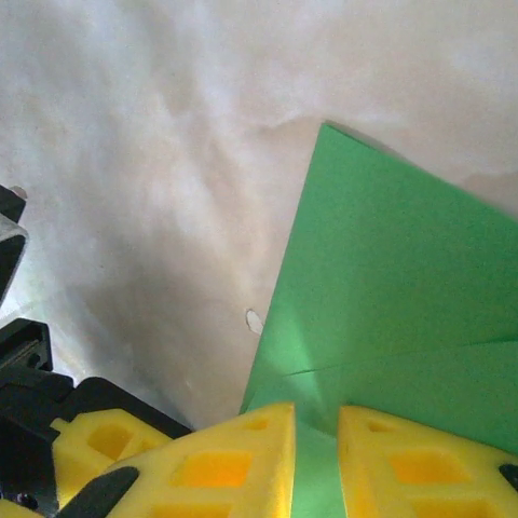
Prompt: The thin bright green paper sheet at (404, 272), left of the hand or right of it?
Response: Relative to the end effector, the thin bright green paper sheet at (404, 272) falls on the right.

